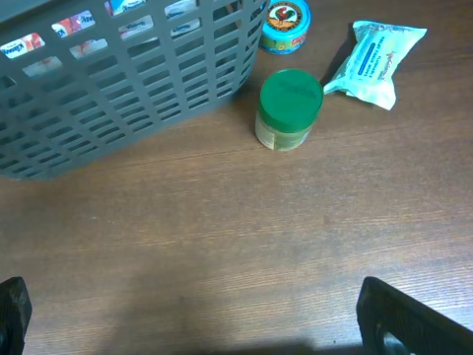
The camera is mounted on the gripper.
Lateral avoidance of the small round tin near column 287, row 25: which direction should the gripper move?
left
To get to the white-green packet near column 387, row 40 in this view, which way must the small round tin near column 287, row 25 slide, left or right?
right
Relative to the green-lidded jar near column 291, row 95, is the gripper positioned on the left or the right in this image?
left
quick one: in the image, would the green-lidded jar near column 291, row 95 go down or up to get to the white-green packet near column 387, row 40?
up
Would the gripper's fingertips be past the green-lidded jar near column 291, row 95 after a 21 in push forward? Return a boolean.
true
